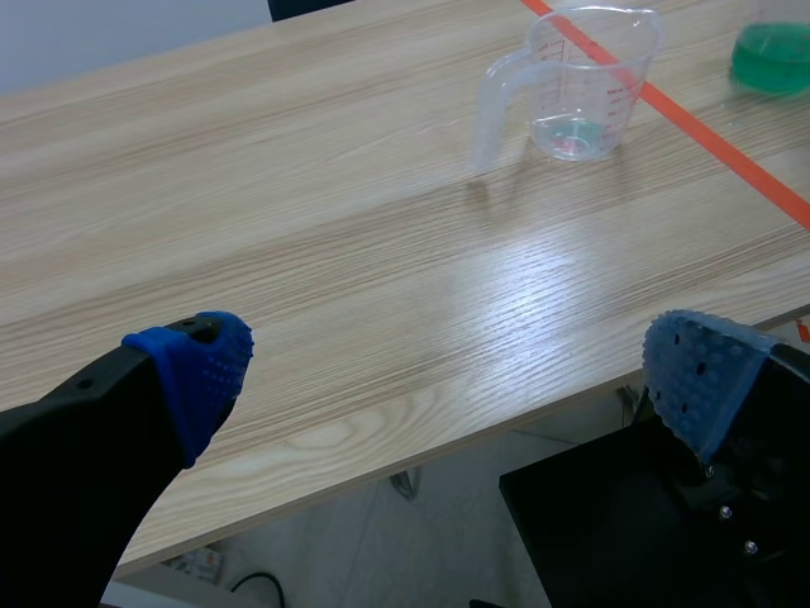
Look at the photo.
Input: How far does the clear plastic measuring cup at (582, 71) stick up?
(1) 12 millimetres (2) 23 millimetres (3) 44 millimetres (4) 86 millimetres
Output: 4
